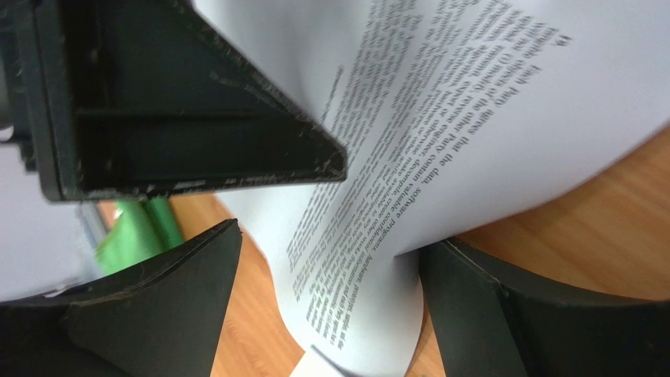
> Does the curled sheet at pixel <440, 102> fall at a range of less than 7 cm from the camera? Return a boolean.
false
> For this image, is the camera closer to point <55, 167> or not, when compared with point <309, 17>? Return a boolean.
true
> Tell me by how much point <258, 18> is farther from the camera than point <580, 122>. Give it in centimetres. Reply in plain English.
Close to 9.6 cm.
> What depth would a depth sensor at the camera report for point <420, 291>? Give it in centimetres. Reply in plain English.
15.5 cm from the camera.
